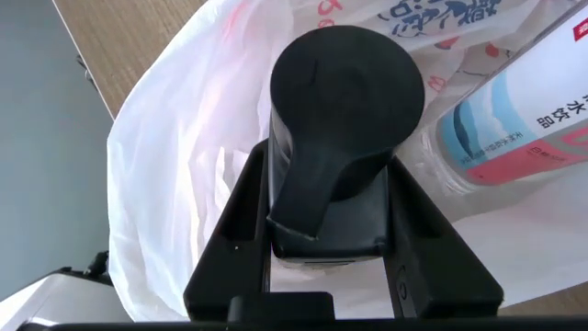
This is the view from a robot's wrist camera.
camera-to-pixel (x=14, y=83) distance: 76 cm
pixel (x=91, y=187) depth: 71 cm
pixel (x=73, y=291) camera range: 56 cm
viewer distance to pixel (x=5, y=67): 77 cm
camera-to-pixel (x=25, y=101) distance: 75 cm
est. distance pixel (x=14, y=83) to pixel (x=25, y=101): 6 cm
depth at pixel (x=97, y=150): 73 cm
